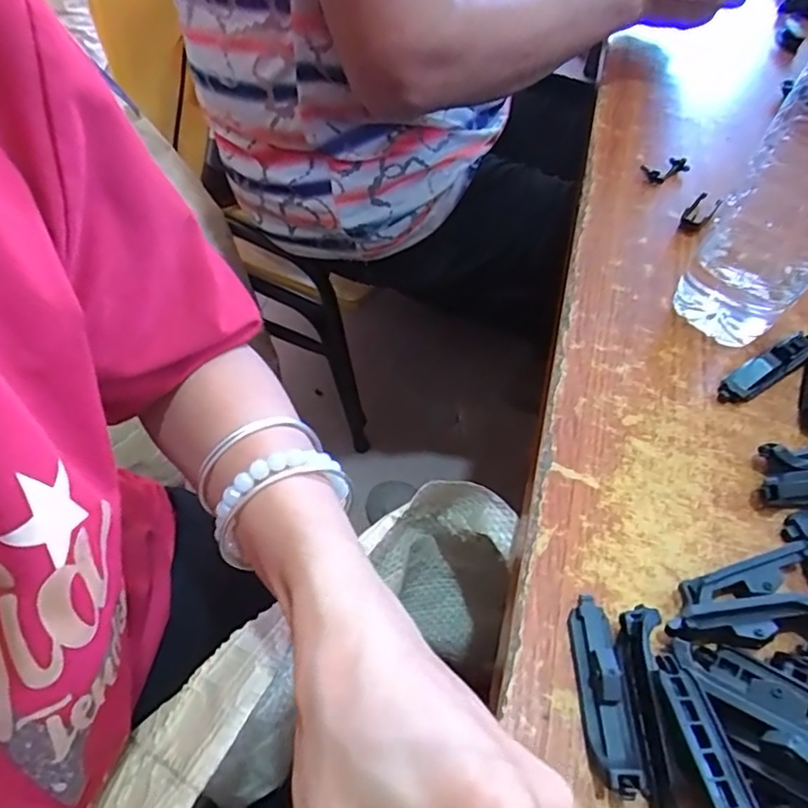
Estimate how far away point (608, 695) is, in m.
0.24
